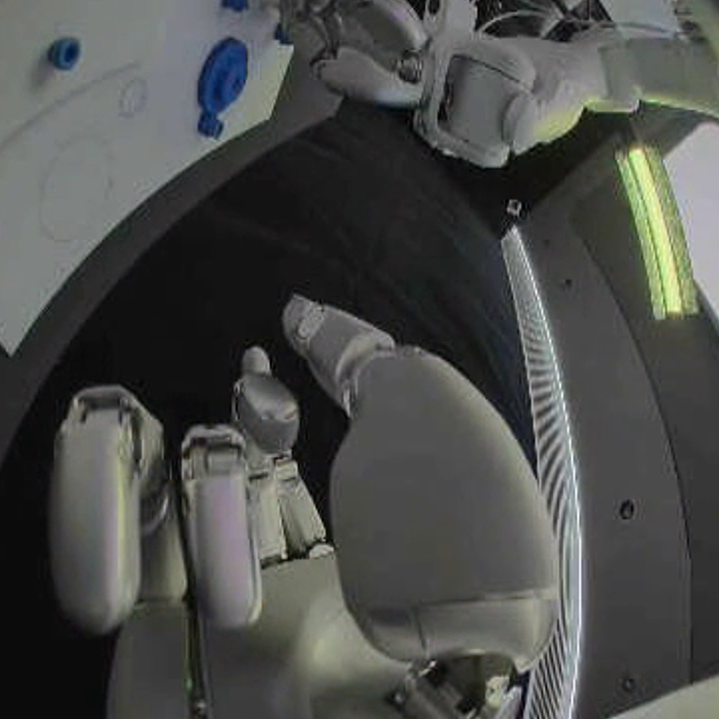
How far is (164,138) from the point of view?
6.67 inches

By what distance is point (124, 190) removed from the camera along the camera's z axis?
0.511 ft

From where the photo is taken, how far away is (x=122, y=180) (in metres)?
0.147

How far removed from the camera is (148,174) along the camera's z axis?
17.6cm
